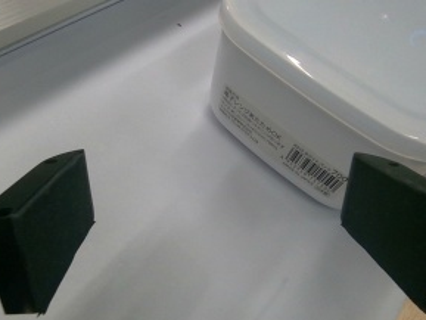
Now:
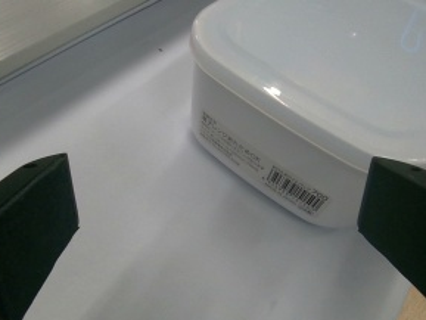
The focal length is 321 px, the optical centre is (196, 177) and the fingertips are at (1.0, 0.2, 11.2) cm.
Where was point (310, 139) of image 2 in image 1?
[338, 117]
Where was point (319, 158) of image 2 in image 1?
[344, 137]
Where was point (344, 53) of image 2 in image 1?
[375, 34]
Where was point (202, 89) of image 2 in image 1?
[226, 63]
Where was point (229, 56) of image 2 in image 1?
[260, 29]
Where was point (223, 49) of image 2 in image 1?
[254, 21]
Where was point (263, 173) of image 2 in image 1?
[282, 151]
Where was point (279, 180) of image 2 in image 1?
[298, 159]
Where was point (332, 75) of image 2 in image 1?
[363, 55]
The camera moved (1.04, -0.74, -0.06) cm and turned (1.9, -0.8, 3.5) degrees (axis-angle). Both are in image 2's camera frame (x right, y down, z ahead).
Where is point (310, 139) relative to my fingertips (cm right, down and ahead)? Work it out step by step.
In image 1: (338, 117)
Lens distortion: small
Without the rotation = (338, 117) rotated by (-1.9, 0.8, -3.5) degrees = (339, 119)
Disparity in x = 339 - 310 = 29 px
Pixels from centre = 339 - 196 = 143 px
Depth = (focal length * move right - pixels from centre * move ahead) / disparity = (321 * 1.04 - 143 * (-0.06)) / 29 = (333.84 - (-8.58)) / 29 = 342.42 / 29 = 11.8 cm
Right of the camera = (x - centre x) * depth / focal length = (310 - 196) * 11.8 / 321 = 4.2 cm
Down from the camera = (y - centre y) * depth / focal length = (139 - 177) * 11.8 / 321 = -1.4 cm
From the fingertips = (right, down, depth) - fingertips = (4.2, -1.4, 11.8) - (1.0, 0.2, 11.2) = (3.2, -1.6, 0.6) cm
Would the fingertips close on that exact spot? maybe
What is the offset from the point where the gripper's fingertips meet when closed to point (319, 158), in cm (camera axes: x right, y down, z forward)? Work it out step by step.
In image 1: (344, 137)
Lens distortion: small
Without the rotation = (344, 137) rotated by (-1.9, 0.8, -3.5) degrees = (346, 138)
Disparity in x = 346 - 319 = 27 px
Pixels from centre = 346 - 196 = 150 px
Depth = (focal length * move right - pixels from centre * move ahead) / disparity = (321 * 1.04 - 150 * (-0.06)) / 27 = (333.84 - (-9)) / 27 = 342.84 / 27 = 12.7 cm
Right of the camera = (x - centre x) * depth / focal length = (319 - 196) * 12.7 / 321 = 4.9 cm
Down from the camera = (y - centre y) * depth / focal length = (158 - 177) * 12.7 / 321 = -0.8 cm
From the fingertips = (right, down, depth) - fingertips = (4.9, -0.8, 12.7) - (1.0, 0.2, 11.2) = (3.9, -1.0, 1.5) cm
Would the fingertips close on that exact spot? no
